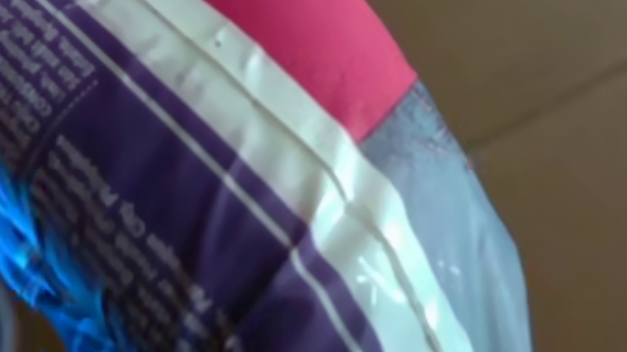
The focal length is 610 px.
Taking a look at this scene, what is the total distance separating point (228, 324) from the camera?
0.068 m

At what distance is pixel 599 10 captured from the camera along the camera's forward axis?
258 mm

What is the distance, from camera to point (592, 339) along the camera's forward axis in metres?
0.284

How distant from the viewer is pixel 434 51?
25.2cm

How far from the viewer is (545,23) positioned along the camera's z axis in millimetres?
256

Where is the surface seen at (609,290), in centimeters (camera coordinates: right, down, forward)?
(13.1, 5.1, 28.1)

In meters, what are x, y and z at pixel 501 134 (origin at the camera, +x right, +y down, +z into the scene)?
(0.079, -0.018, 0.262)

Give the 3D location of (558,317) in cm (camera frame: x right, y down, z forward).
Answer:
(10.8, 6.2, 28.0)

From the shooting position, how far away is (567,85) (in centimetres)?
26.2

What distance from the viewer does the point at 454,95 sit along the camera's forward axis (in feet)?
0.841

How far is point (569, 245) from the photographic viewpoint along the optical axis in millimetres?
275

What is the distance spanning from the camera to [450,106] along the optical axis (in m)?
0.257
